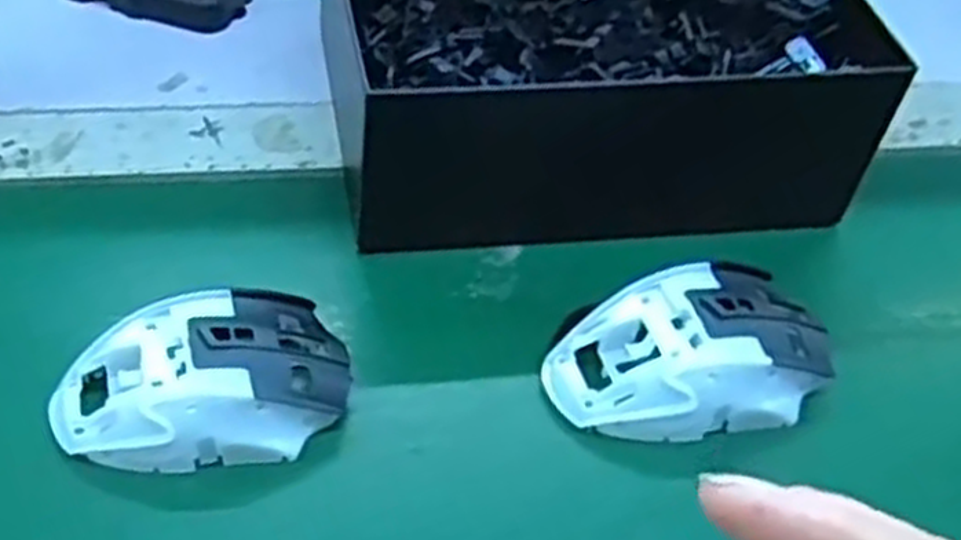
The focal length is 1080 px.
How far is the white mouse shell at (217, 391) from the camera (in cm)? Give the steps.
Edges: (48, 401), (351, 364)
Actual size: about 12.0 cm
Size in pixels = sqrt((351 - 48)^2 + (401 - 364)^2) = 305 px
Distance = focal length * actual size / size in pixels = 1080 * 12.0 / 305 = 42.5 cm
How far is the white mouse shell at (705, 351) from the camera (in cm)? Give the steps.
Edges: (539, 376), (826, 330)
Actual size: about 11.8 cm
Size in pixels = sqrt((826 - 539)^2 + (376 - 330)^2) = 291 px
Distance = focal length * actual size / size in pixels = 1080 * 11.8 / 291 = 43.8 cm
